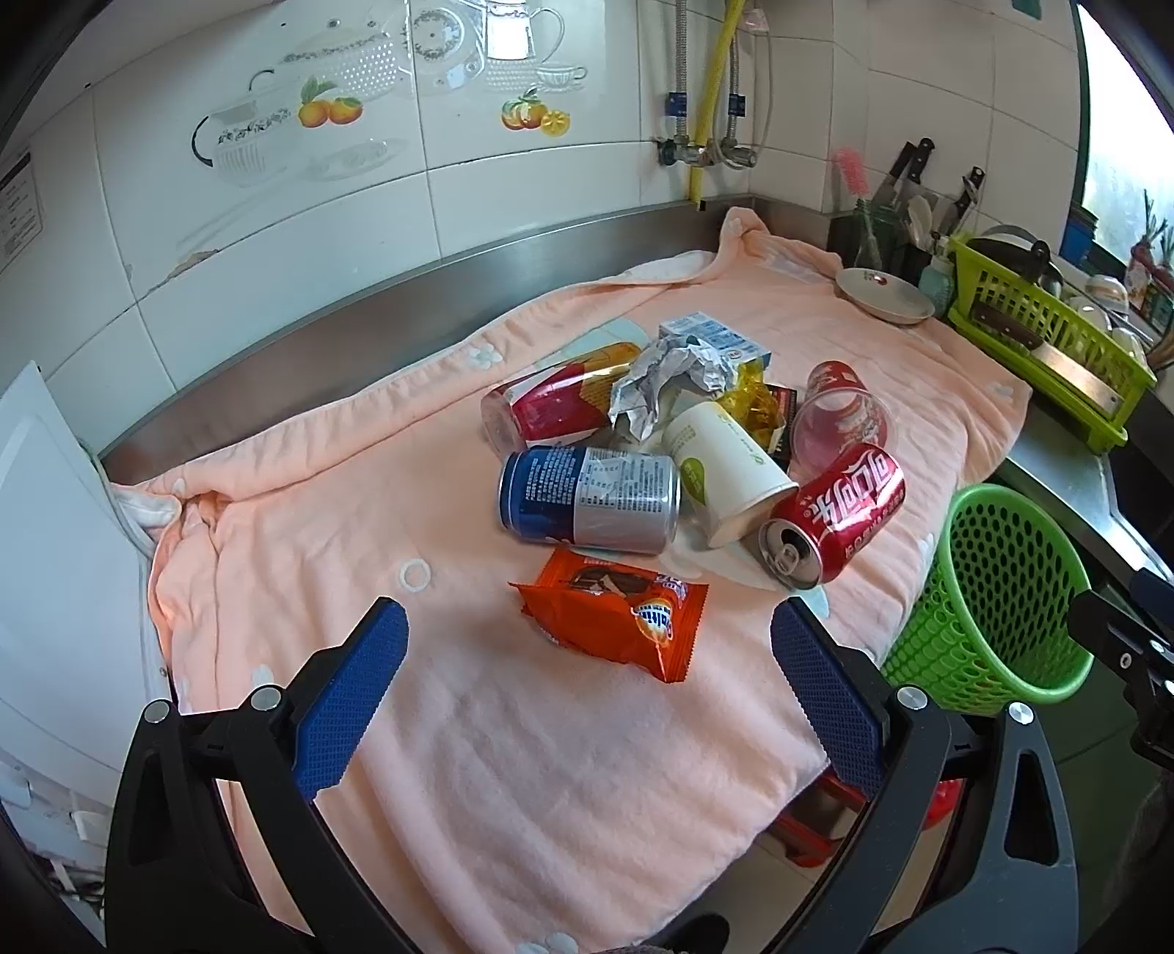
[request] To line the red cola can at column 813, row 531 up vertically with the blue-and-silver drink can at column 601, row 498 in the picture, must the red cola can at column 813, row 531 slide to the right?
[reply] no
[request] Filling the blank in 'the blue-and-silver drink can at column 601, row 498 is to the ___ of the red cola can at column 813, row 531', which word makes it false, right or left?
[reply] right
